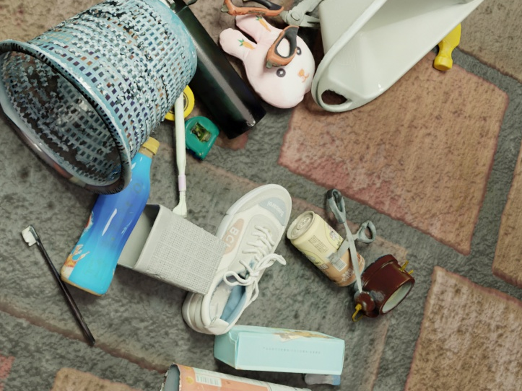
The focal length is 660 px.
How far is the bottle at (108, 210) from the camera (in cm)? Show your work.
Opposite edges: (155, 139), (79, 289)
Actual size parallel to the image plane ≈ 22.4 cm
Apparent size = √((155 - 79)² + (289 - 139)²) = 168 px
Distance from the camera = focal length × actual size / apparent size = 660 × 22.4 / 168 = 88.0 cm
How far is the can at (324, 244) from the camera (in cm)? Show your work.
Opposite edges: (291, 221), (354, 280)
Actual size parallel to the image plane ≈ 12.9 cm
Apparent size = √((354 - 291)² + (280 - 221)²) = 86 px
Distance from the camera = focal length × actual size / apparent size = 660 × 12.9 / 86 = 99.0 cm
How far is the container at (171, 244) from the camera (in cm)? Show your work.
Opposite edges: (131, 233), (217, 268)
Actual size parallel to the image plane ≈ 12.6 cm
Apparent size = √((217 - 131)² + (268 - 233)²) = 93 px
Distance from the camera = focal length × actual size / apparent size = 660 × 12.6 / 93 = 89.4 cm
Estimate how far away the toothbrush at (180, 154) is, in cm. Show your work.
Opposite edges: (179, 95), (179, 215)
Actual size parallel to the image plane ≈ 16.8 cm
Apparent size = 215 - 95 = 120 px
Distance from the camera = focal length × actual size / apparent size = 660 × 16.8 / 120 = 92.4 cm
